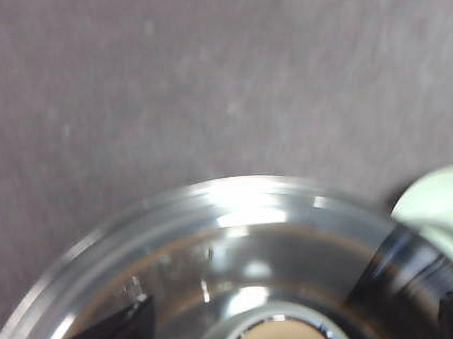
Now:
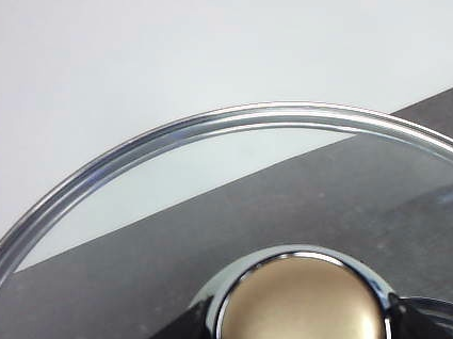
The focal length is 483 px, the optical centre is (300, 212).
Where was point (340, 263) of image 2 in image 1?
moved
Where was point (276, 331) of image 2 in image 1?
moved
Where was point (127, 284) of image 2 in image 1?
out of view
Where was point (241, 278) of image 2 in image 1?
moved
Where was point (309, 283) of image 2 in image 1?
moved
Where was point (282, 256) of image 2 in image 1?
moved
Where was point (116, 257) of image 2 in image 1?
out of view
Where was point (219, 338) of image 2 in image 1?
moved
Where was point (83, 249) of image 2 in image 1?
out of view
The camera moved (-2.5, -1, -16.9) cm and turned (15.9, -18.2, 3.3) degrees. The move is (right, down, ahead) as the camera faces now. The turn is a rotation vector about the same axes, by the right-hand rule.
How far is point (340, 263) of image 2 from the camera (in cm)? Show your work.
Match in image 1: it moved, so can't triangulate
Depth by eye ≈ 12.1 cm
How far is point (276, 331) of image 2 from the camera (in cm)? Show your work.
Match in image 1: it moved, so can't triangulate
Depth by eye ≈ 11.2 cm
